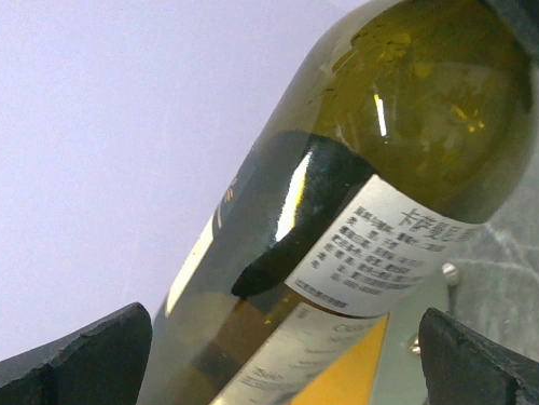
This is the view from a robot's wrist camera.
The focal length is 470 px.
- In gripper-forward terms, how far away is the bottle at (365, 216) from the tips? Measure in inches. Digits only.
= 0.2
- How far does the bottle at (365, 216) sit to either side of the jaws? Measure in inches. Digits only. Count right as positive.
= 0.9
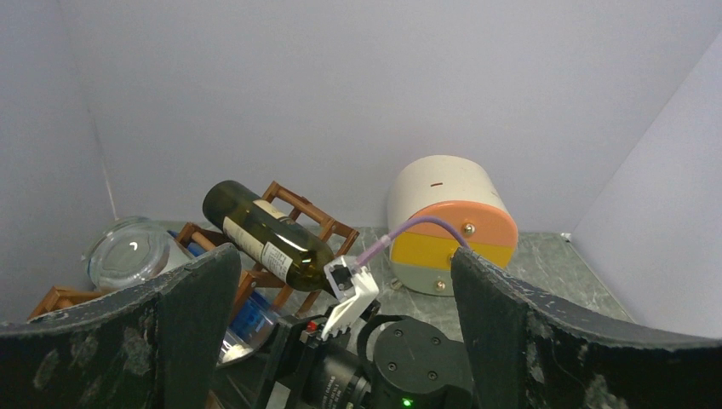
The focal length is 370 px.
- In gripper-forward terms, how far away is the dark green wine bottle from the tips? Measure in inches. Digits only.
= 7.7
- How far does the reddish-brown wine rack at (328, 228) sit to either side of the jaws? Measure in inches. Digits only. Count right as positive.
= -1.7
